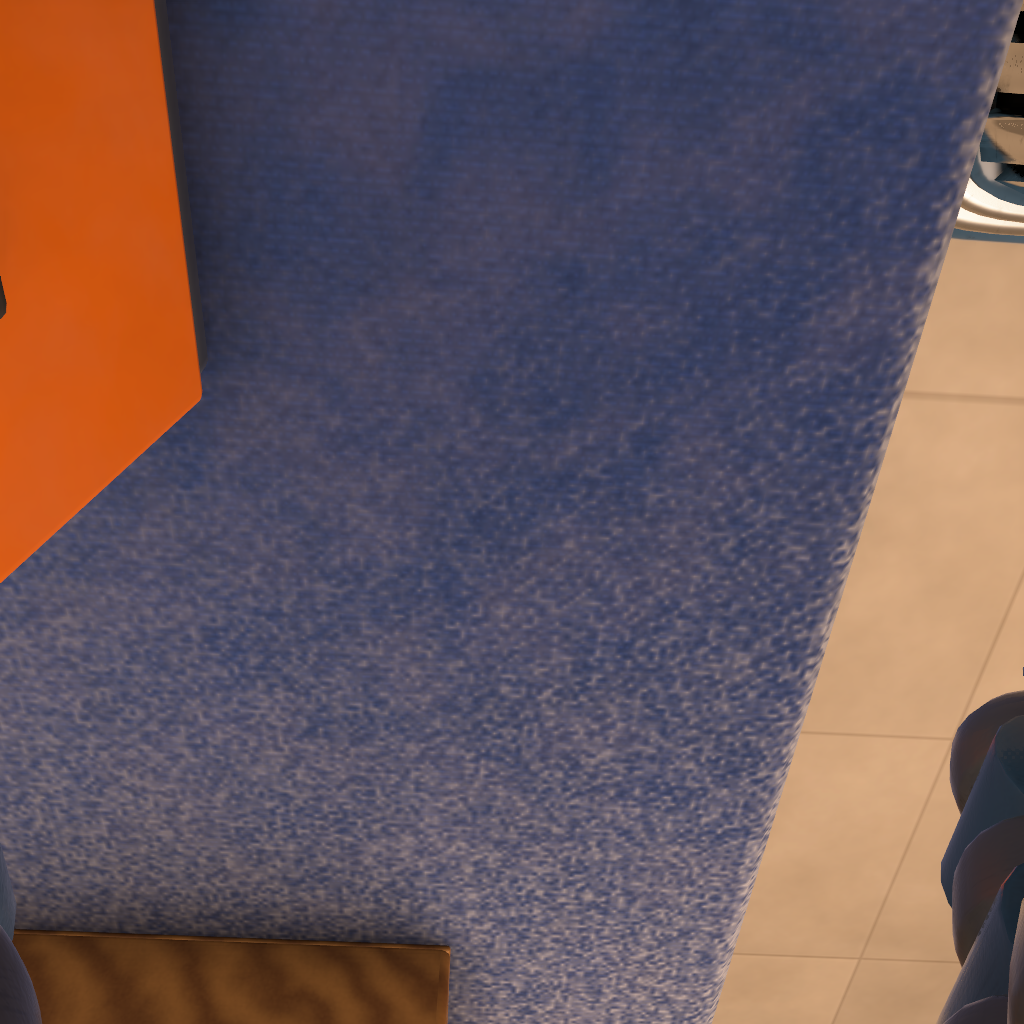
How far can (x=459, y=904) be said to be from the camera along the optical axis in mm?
588

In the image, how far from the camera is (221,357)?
1.300ft

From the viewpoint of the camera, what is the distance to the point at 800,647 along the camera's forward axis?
18.84 inches

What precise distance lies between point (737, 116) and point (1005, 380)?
3.370ft

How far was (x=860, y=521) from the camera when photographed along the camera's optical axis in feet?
1.46

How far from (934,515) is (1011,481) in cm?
10.7

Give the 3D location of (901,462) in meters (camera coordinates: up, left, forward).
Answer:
(0.067, -0.524, 1.277)

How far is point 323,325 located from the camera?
389 millimetres

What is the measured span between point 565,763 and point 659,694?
0.07 meters

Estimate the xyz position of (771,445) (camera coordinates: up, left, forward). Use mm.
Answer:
(29, -114, 418)

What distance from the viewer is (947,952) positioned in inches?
73.08

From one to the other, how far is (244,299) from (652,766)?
0.32 metres

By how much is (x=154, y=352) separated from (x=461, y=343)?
5.01 inches

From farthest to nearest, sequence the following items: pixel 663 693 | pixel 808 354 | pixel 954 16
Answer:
pixel 663 693
pixel 808 354
pixel 954 16

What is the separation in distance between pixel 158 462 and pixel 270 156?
147mm

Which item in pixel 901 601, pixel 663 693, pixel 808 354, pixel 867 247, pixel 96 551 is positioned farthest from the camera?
pixel 901 601

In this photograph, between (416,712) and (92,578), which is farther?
(416,712)

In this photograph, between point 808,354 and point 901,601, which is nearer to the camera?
point 808,354

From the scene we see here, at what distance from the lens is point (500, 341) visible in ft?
1.29

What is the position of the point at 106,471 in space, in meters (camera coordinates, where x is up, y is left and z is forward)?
(0.013, 0.125, 0.293)

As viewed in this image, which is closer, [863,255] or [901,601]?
[863,255]

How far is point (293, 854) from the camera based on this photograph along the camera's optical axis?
56.3 cm

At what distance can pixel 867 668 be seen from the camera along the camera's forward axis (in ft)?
4.82
